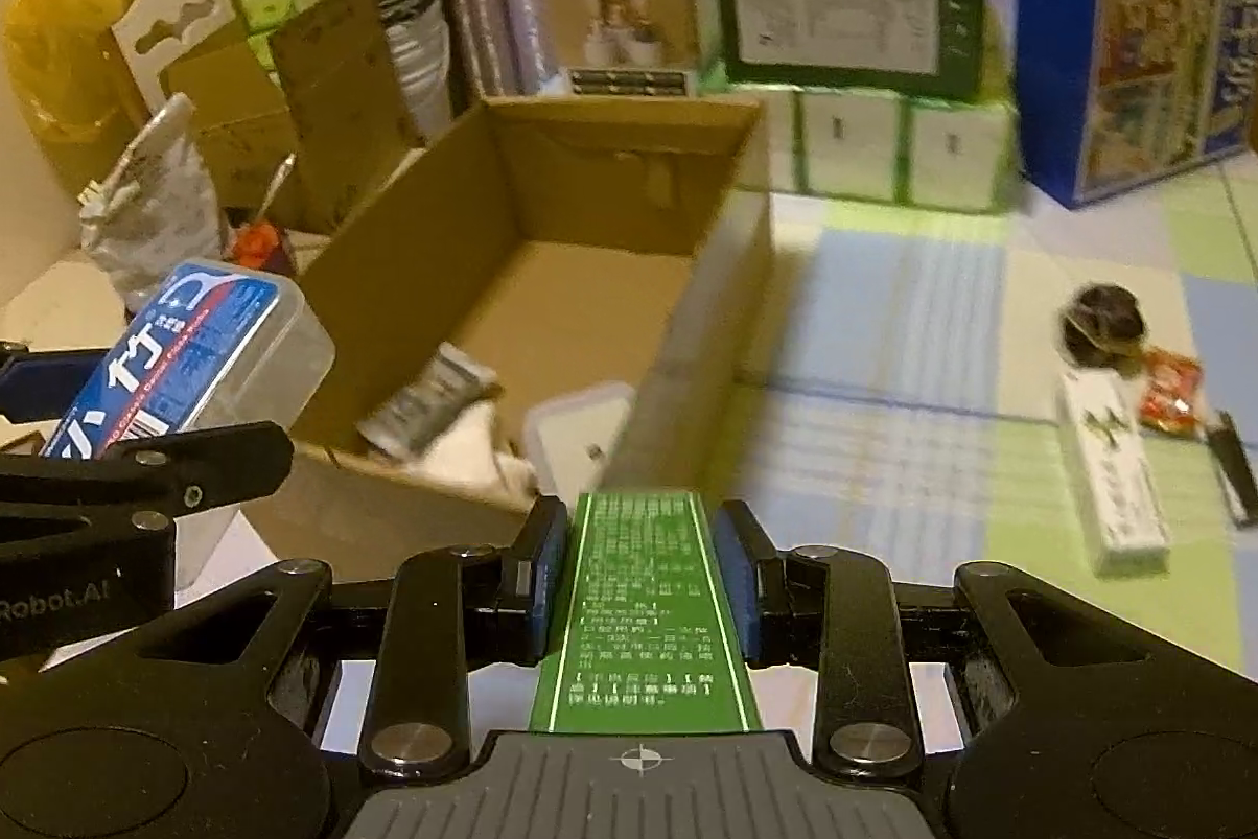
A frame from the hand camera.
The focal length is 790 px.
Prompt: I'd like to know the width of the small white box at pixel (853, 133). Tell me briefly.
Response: I'd say 0.079 metres.

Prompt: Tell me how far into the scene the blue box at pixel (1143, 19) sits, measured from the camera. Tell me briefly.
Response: 0.491 metres from the camera.

